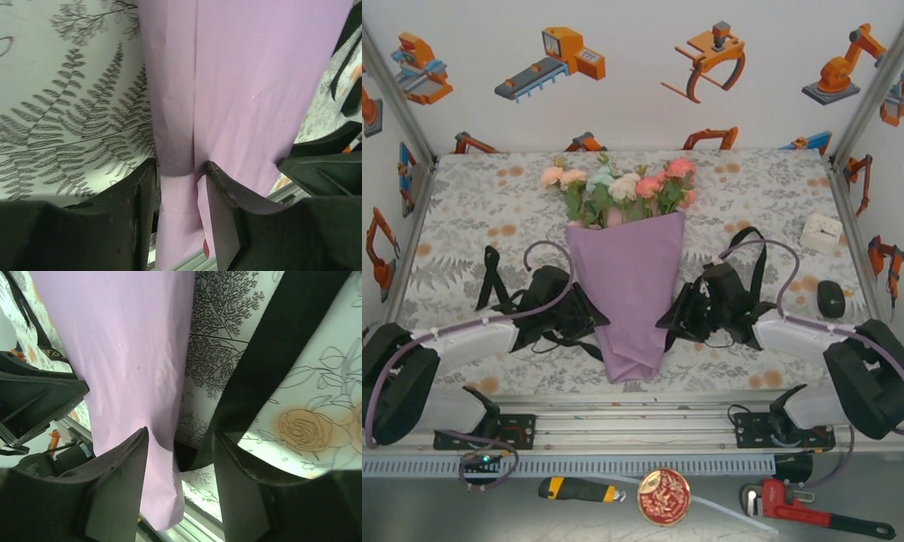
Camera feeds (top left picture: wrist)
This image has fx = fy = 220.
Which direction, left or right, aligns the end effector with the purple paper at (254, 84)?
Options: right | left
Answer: right
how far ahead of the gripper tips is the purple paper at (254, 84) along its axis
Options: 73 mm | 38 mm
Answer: 73 mm
